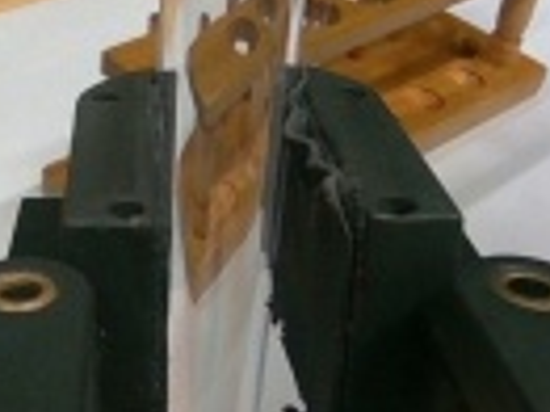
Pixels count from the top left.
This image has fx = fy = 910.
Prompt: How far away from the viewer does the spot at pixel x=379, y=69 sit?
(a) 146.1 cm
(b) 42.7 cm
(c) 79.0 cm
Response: (b) 42.7 cm

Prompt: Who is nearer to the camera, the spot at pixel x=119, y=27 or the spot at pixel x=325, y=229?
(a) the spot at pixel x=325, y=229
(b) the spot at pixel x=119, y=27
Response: (a) the spot at pixel x=325, y=229

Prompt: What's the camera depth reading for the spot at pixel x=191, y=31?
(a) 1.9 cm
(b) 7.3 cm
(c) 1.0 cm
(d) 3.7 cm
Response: (b) 7.3 cm

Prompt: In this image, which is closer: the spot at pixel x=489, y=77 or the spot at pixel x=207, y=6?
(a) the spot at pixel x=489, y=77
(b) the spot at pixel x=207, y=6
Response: (b) the spot at pixel x=207, y=6

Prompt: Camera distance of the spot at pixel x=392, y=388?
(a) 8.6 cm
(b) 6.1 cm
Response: (a) 8.6 cm

